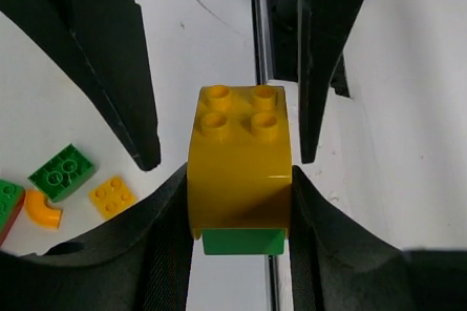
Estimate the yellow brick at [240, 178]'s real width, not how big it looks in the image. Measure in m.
0.031 metres

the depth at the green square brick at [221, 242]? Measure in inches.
5.4 inches

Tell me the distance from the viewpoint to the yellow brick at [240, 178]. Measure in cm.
12.2 centimetres

